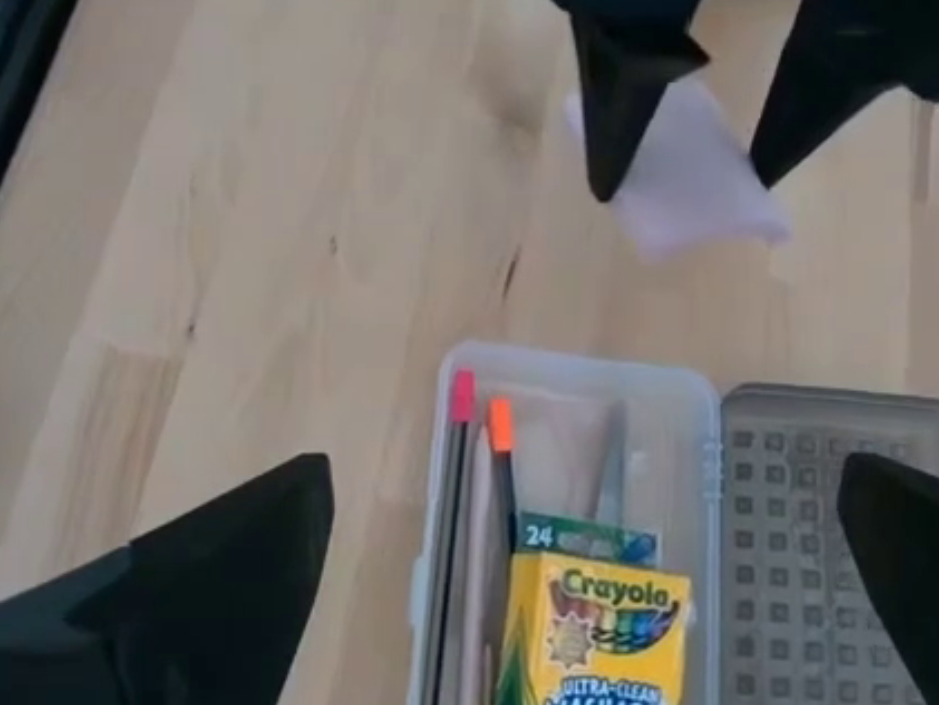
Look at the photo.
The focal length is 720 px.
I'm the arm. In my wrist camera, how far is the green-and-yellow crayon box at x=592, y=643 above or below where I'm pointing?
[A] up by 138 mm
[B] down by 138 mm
B
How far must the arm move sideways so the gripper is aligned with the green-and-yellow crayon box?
Right by 17 mm
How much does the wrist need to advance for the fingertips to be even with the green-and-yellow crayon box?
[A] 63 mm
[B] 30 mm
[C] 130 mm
C
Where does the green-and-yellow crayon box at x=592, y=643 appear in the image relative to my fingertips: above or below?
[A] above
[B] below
B
